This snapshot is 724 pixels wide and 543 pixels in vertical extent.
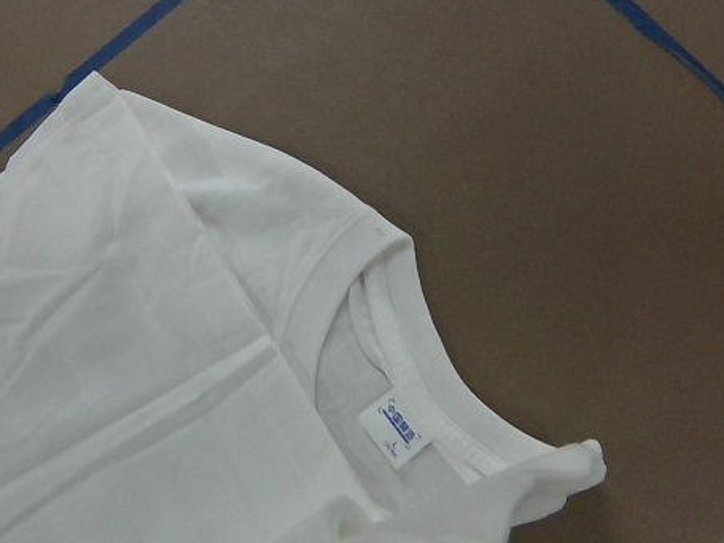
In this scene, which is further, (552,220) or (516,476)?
(552,220)

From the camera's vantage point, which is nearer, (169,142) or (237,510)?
(237,510)

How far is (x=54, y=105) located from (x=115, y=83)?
37mm

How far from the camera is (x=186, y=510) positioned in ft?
1.176

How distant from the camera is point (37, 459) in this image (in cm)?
37.0

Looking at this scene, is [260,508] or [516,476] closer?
[516,476]

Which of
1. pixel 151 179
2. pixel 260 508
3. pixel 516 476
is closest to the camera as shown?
pixel 516 476

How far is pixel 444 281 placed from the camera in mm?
367

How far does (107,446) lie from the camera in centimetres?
36.8

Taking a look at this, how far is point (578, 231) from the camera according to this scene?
36.5 centimetres

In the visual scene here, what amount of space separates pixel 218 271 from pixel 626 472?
21.7 cm

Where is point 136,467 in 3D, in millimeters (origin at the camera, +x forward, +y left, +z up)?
(365, 112, -97)

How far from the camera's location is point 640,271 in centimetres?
35.9

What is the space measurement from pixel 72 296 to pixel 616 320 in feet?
0.900

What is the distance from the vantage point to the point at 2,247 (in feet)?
1.282

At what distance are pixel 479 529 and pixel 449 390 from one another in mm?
105

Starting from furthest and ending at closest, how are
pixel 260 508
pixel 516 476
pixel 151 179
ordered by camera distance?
pixel 151 179 → pixel 260 508 → pixel 516 476

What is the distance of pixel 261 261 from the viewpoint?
377 millimetres

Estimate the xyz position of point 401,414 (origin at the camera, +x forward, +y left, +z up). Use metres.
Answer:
(0.358, -0.019, -0.069)

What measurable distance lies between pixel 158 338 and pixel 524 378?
18.3 cm

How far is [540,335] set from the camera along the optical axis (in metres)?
0.359

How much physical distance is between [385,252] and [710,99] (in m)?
0.179

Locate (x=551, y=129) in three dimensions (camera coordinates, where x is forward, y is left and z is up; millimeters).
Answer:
(375, -96, 72)
